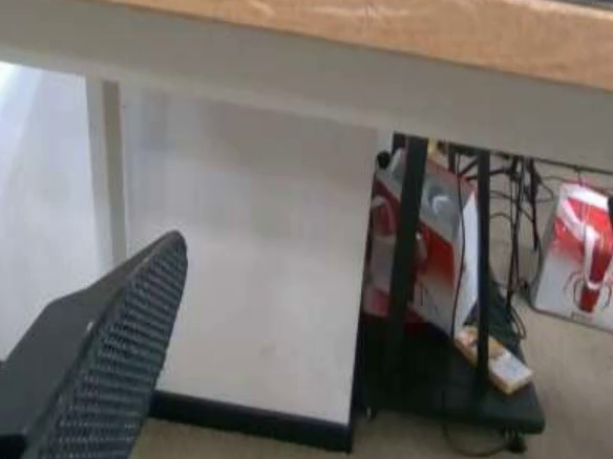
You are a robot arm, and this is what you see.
Compute the depth of the red-and-white bag at pixel (588, 259) in camera coordinates. Tell me briefly. Not visible? Then just say null. It's about 1.417m away.
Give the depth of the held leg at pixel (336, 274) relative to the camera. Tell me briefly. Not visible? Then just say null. null
